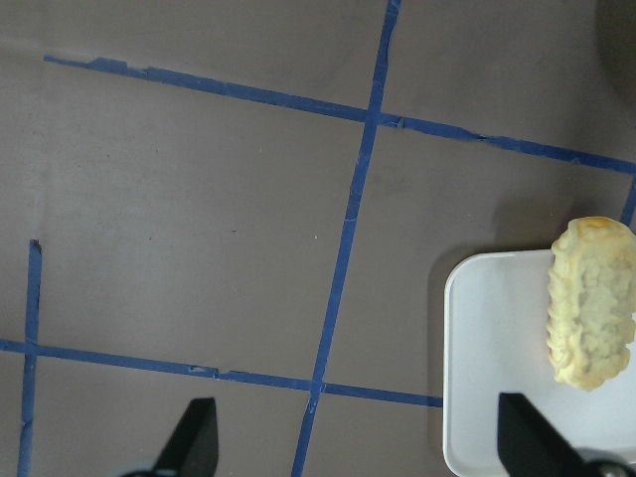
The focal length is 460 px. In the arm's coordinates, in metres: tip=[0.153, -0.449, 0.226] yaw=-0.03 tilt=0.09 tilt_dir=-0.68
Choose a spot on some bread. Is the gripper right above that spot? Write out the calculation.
Bread: at (592, 272)
Spot straight below the gripper: (314, 262)
Gap right in the image ≈ 0.210 m
Gap up in the image ≈ -0.006 m
Image right, in the arm's axes = (cos(yaw), sin(yaw)) = (cos(-0.03), sin(-0.03)) = (1.000, -0.030)
Image up, in the arm's axes = (-sin(yaw), cos(yaw)) = (0.030, 1.000)
Move = gap right × image right + gap up × image up = 0.210 × (1.000, -0.030) + (-0.006) × (0.030, 1.000) = (0.210, -0.012) m
Goal = tip + move = (0.153, -0.449) + (0.210, -0.012) = (0.363, -0.461) m
Length of the move = √(0.210² + (-0.012)²) = 0.210 m
Lined up (within 0.02 m)? 0.210 ≥ 0.02, so no
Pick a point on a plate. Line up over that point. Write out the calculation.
Plate: at (495, 297)
Spot straight below the gripper: (314, 262)
Gap right in the image ≈ 0.156 m
Gap up in the image ≈ -0.036 m
Image right, in the arm's axes = (cos(yaw), sin(yaw)) = (cos(-0.03), sin(-0.03)) = (1.000, -0.030)
Image up, in the arm's axes = (-sin(yaw), cos(yaw)) = (0.030, 1.000)
Move = gap right × image right + gap up × image up = 0.156 × (1.000, -0.030) + (-0.036) × (0.030, 1.000) = (0.155, -0.041) m
Goal = tip + move = (0.153, -0.449) + (0.155, -0.041) = (0.308, -0.490) m
Length of the move = √(0.155² + (-0.041)²) = 0.160 m
Lined up already (within 0.02 m)? 0.160 ≥ 0.02, so no
